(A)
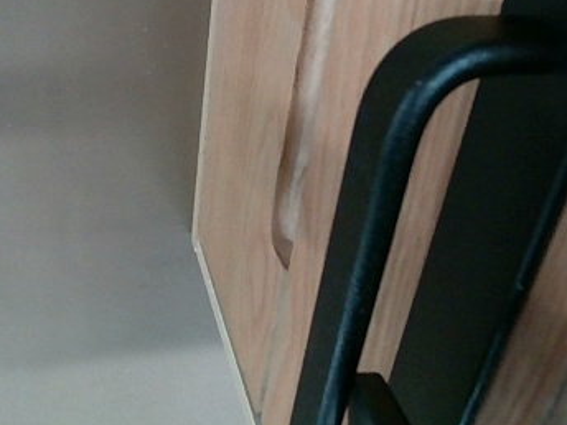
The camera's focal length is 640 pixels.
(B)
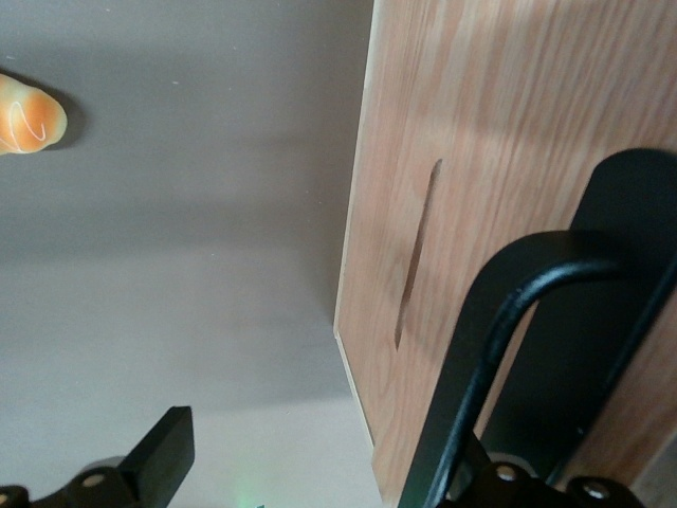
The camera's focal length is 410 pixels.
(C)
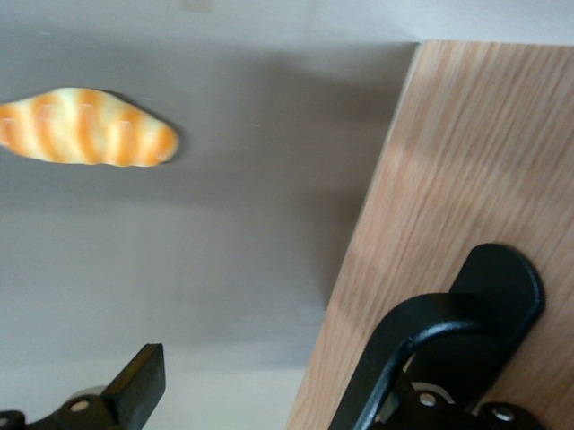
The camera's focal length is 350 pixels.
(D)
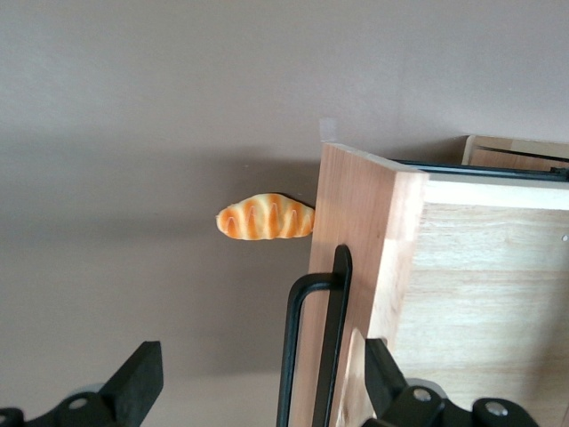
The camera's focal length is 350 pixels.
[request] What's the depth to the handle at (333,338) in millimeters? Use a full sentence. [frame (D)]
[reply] The camera sees the handle at (333,338) at a depth of 220 millimetres.
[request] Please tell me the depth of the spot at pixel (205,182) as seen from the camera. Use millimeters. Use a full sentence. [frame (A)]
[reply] By my estimate, the spot at pixel (205,182) is 401 millimetres from the camera.
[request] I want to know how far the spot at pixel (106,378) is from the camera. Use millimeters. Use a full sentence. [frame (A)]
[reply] The z-distance from the camera to the spot at pixel (106,378) is 500 millimetres.
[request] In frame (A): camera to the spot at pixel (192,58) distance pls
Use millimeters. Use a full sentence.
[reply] The spot at pixel (192,58) lies at roughly 374 millimetres from the camera.
